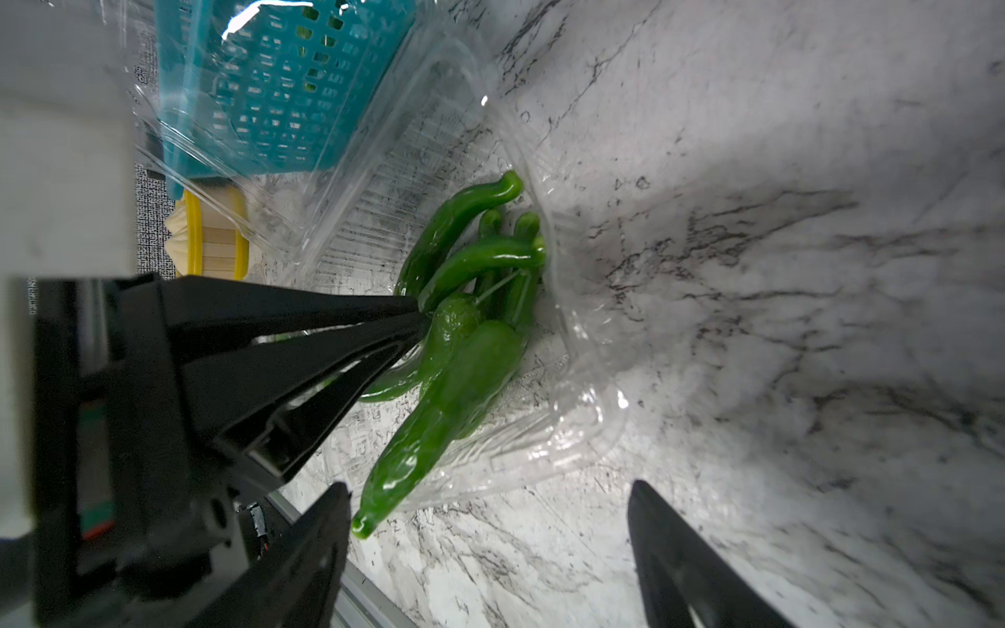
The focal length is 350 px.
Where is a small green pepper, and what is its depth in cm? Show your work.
Location: (483, 197)
Opposite edges: (397, 280), (510, 170)
Apparent span = √((510 - 397)² + (280 - 170)²) = 158 px
Physical span ≈ 7.9 cm
Distance = focal length · physical span / apparent span = 350 · 7.9 / 158 = 17.5 cm
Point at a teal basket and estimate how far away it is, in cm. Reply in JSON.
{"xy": [270, 70], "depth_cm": 19.6}
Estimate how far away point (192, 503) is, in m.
0.09
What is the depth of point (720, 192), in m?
0.11
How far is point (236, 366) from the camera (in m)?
0.11
